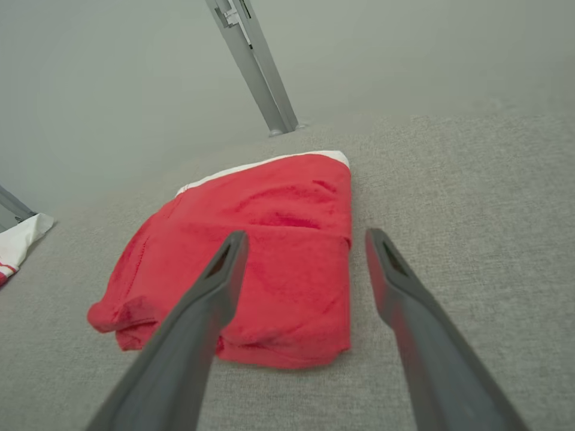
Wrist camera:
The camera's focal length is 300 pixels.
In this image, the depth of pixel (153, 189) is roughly 41.1 centimeters.
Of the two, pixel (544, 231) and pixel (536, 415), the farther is pixel (544, 231).
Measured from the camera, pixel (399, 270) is 9.0 centimeters away.
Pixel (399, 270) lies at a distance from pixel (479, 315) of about 9.6 centimeters.
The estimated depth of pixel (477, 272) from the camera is 16.6 centimeters.
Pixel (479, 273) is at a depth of 16.5 centimeters.
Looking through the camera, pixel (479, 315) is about 15.1 centimeters away.
